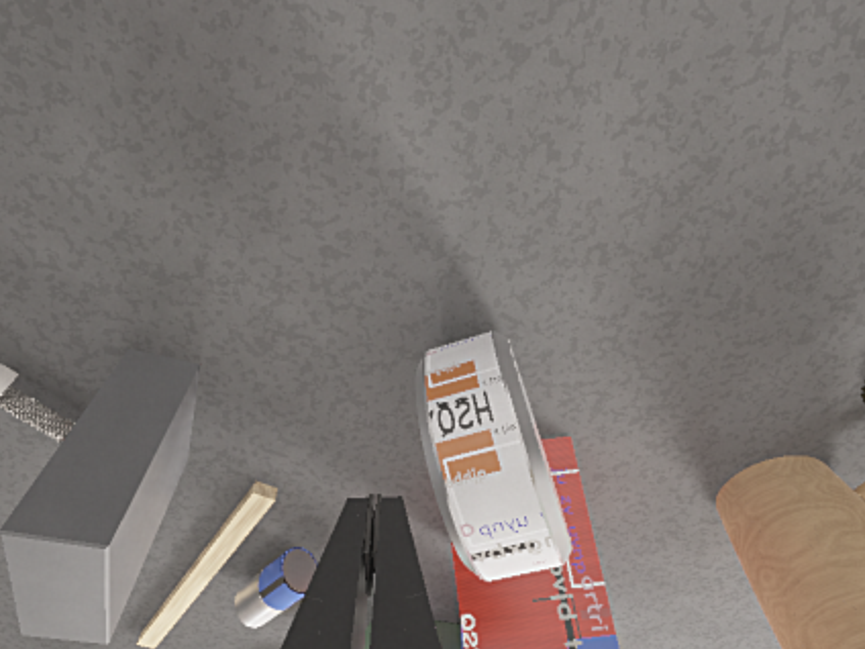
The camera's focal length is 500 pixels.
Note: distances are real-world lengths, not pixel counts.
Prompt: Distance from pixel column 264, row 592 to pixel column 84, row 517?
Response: around 166 mm

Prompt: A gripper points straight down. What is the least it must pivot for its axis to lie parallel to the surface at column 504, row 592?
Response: around 33 degrees

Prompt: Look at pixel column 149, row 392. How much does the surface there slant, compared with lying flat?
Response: around 90 degrees

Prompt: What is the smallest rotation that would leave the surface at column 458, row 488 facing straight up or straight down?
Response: around 38 degrees

